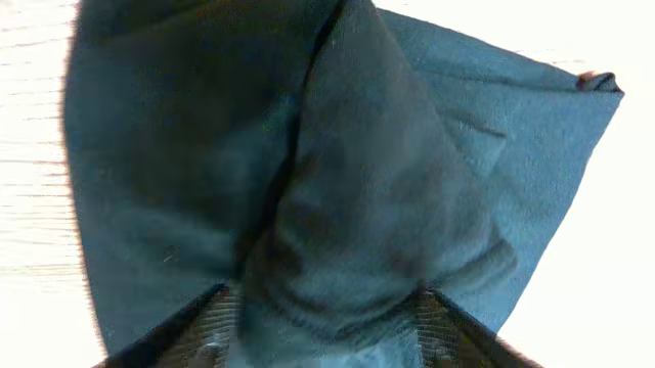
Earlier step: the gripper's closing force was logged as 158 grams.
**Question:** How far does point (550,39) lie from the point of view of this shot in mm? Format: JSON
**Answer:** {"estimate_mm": 149}

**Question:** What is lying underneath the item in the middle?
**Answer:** A pale, whitish surface is under it.

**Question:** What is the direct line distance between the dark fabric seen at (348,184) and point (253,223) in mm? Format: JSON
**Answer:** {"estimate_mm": 50}

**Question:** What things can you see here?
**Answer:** I can see a dark bluish cloth, a pale surface beneath it, and two dark, blurry gripper tips.

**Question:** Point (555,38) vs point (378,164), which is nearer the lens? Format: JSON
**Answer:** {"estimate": "point (378,164)"}

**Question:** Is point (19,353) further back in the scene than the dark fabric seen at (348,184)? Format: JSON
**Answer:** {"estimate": true}

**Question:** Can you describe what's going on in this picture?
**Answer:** A piece of dark blue-grey cloth lies crumpled and partly folded on a pale surface with faint lines on its left side. The dark, blurry tips of what look like gripper fingers reach in from the bottom edge. The light is bright enough to wash out much of the surface on the right.

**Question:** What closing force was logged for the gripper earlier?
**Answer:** 158 grams

